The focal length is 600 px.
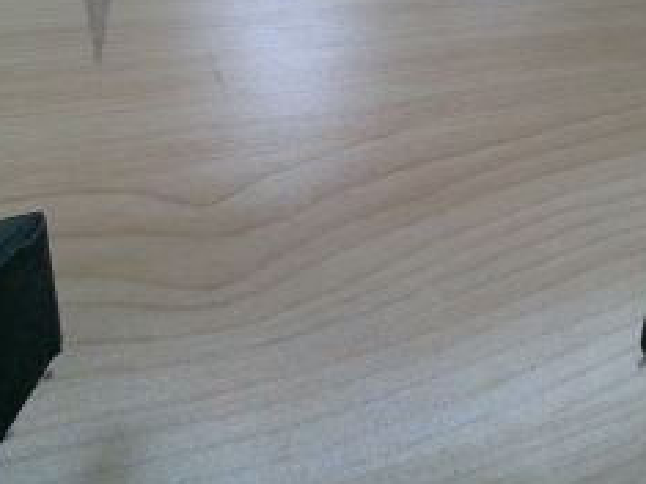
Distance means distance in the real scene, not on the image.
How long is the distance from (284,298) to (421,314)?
0.101 ft

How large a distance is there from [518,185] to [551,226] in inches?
0.59

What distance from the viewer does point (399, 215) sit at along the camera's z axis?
0.152 m

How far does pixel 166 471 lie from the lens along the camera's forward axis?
0.357ft

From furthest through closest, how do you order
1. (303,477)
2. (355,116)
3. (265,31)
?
(265,31) > (355,116) > (303,477)

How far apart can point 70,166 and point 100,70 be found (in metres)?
0.041

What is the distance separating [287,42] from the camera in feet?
0.634

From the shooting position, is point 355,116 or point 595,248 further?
point 355,116

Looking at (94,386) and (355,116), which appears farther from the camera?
(355,116)

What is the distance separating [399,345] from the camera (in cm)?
13.0

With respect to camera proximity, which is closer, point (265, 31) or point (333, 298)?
point (333, 298)

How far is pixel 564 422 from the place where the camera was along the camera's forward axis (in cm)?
12.3

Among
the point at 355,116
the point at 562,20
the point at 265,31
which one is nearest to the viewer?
the point at 355,116

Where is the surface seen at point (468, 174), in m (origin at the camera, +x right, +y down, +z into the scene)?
(0.039, -0.018, 0.164)

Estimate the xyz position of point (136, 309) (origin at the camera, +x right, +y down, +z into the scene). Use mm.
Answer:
(-41, 15, 128)

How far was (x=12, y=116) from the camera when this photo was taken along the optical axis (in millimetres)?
161

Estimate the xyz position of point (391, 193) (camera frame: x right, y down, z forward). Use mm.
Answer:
(18, -13, 157)

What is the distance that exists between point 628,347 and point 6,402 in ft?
0.406

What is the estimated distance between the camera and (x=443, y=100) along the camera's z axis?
0.183 meters

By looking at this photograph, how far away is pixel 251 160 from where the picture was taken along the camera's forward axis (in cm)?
15.9

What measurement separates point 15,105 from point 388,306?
0.118 metres

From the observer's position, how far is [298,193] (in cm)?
15.4

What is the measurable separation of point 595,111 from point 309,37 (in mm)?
93
